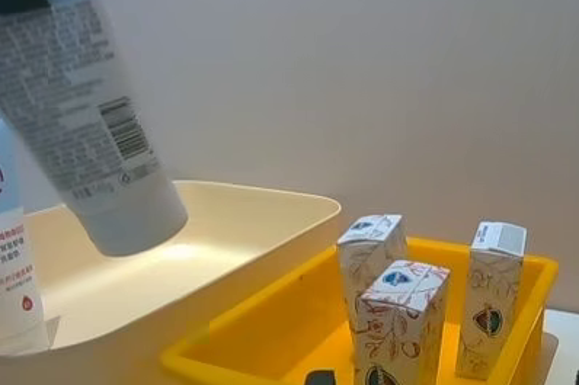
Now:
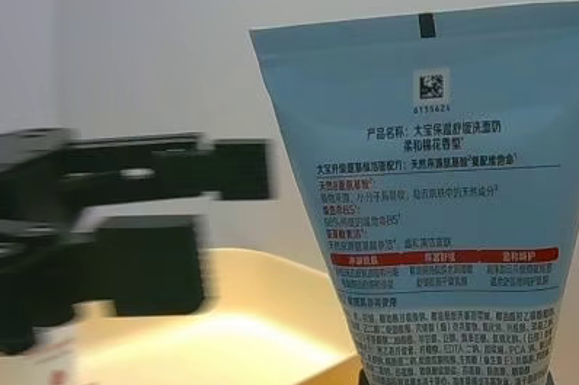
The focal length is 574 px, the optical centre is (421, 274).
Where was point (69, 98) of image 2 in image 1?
out of view
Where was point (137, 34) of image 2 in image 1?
out of view
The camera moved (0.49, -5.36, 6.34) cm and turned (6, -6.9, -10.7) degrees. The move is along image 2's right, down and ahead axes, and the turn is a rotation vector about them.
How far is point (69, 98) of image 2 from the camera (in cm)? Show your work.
Match in image 1: out of view, so can't triangulate
Depth by eye ≈ 73.2 cm
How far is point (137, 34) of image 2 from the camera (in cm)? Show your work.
Match in image 1: out of view, so can't triangulate
Depth by eye ≈ 64.0 cm
